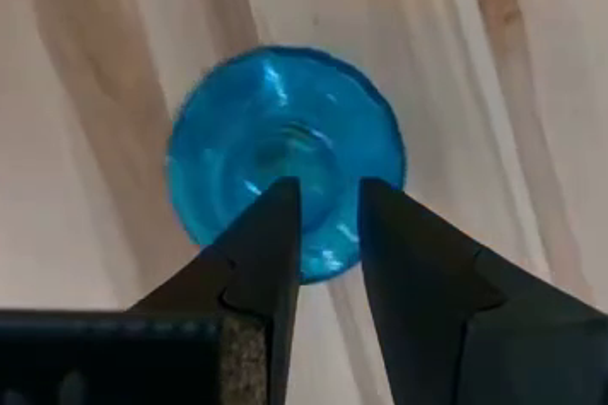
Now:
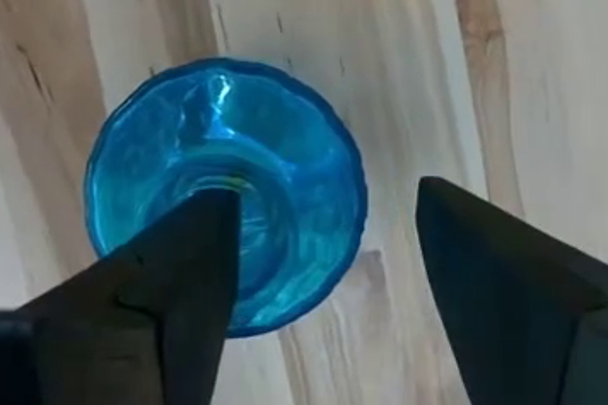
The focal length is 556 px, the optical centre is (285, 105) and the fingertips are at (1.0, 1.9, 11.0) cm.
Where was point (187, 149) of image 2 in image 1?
[252, 125]
